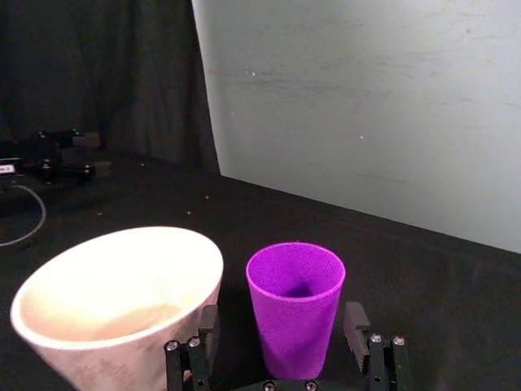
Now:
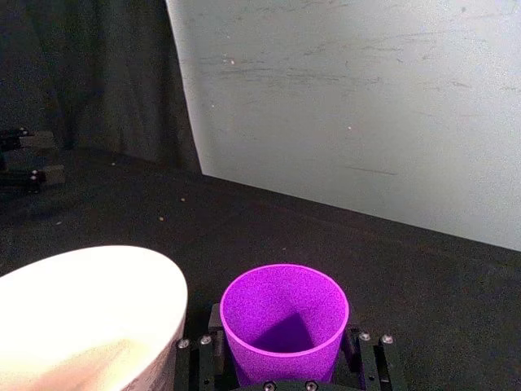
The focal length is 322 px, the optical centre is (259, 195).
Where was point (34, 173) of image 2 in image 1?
[87, 167]
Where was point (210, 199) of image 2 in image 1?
[232, 198]
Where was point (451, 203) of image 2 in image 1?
[457, 210]
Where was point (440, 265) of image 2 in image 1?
[435, 259]
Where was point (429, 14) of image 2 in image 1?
[437, 34]
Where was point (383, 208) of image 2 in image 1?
[392, 213]
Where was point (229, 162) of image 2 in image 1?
[248, 167]
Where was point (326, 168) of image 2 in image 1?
[339, 174]
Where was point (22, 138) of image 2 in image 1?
[74, 138]
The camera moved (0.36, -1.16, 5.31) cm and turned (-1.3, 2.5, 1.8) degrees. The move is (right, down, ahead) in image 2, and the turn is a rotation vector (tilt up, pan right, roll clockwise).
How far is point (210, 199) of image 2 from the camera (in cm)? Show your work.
In image 1: (232, 198)
Lens distortion: small
With the camera's turn undone = (232, 198) rotated by (1.3, -2.5, -1.8) degrees = (218, 192)
Parallax in x = 218 - 210 = 8 px, too small to triangulate
Depth by eye ~ 46.9 cm
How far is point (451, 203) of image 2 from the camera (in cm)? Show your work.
In image 1: (457, 210)
Lens distortion: small
With the camera's turn undone = (457, 210) rotated by (1.3, -2.5, -1.8) degrees = (438, 197)
Parallax in x = 438 - 451 = -13 px
Pixels from centre = 438 - 259 = 179 px
Depth = (focal length * move right - pixels from centre * move ahead) / parallax = (322 * 0.36 - 179 * 5.31) / (-13) = (115.92 - 950.49) / (-13) = -834.57 / (-13) = 64.2 cm
